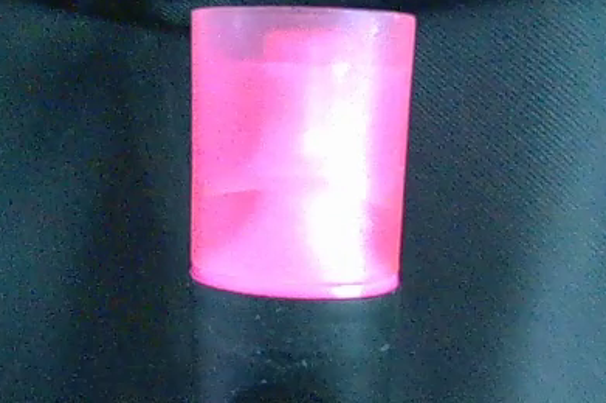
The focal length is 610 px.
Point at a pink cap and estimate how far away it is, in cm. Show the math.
Location: (299, 87)
Edges: (302, 298), (303, 8)
Span in the image = sqrt((303 - 302)**2 + (298 - 8)**2) = 290 px
True span ~ 3.4 cm
Depth = focal length * true span / span in the image = 610 * 3.4 / 290 = 7.2 cm
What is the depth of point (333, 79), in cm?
7.1
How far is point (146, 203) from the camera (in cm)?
12.9
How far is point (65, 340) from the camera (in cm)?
13.0
